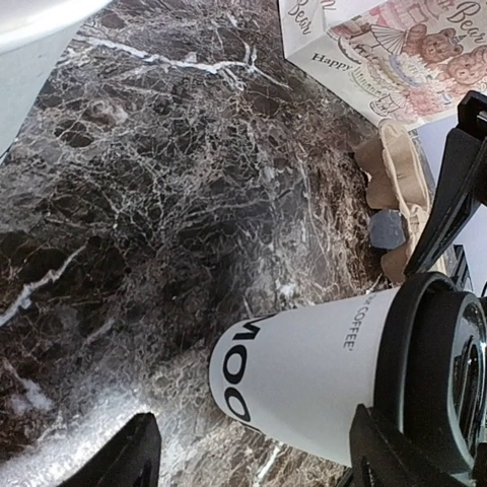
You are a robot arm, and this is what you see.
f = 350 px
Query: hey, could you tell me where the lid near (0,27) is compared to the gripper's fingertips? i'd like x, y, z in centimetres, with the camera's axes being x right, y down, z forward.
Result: (-3.5, -8.3, -6.1)
